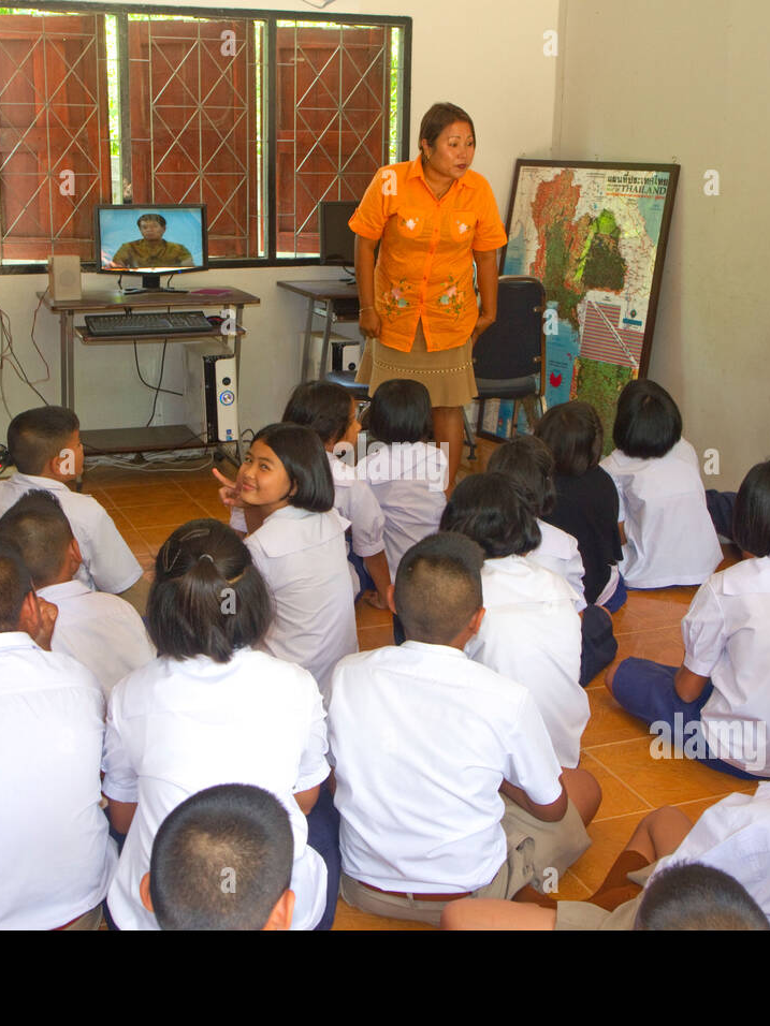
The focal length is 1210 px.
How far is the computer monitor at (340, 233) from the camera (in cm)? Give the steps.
Edge pixels: (338, 201), (335, 264)
True size ≈ 30.6 cm
Size in pixels = √((338 - 335)² + (264 - 201)²) = 63 px
Depth = focal length · true size / size in pixels = 1210 · 30.6 / 63 = 587.7 cm
